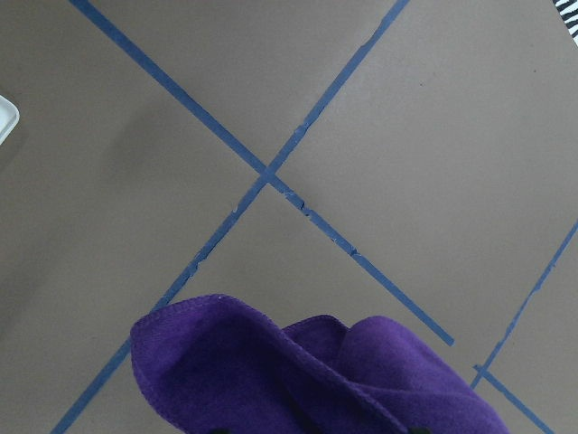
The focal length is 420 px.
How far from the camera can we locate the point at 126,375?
367mm

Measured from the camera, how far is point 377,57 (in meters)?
0.43

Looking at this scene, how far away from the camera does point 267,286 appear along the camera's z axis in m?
0.41

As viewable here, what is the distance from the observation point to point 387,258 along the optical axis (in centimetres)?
46.4

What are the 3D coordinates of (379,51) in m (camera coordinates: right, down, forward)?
(0.092, -0.170, 0.427)

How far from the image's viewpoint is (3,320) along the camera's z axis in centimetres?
32.5

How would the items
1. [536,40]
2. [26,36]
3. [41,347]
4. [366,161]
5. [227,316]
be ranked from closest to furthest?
[227,316] → [26,36] → [41,347] → [366,161] → [536,40]

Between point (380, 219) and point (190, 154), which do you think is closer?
point (190, 154)

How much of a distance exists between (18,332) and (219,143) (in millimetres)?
223

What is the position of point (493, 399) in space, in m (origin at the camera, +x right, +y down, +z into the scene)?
(0.275, 0.242, 0.565)

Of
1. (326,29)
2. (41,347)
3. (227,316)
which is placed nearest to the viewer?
(227,316)

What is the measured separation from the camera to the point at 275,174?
0.40 metres

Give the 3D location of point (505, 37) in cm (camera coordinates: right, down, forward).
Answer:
(25.3, -21.3, 49.0)

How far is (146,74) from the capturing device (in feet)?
1.13

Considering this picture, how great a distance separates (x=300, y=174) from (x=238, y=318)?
240 mm

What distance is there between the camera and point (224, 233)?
15.22 inches

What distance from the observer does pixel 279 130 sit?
39.5 cm

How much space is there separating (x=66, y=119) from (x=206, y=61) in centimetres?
12.3

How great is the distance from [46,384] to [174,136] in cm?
23.0

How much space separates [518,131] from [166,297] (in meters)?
0.46

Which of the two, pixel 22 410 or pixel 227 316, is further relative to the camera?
pixel 22 410

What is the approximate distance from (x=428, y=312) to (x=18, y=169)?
0.44m

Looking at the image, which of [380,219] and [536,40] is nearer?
[380,219]
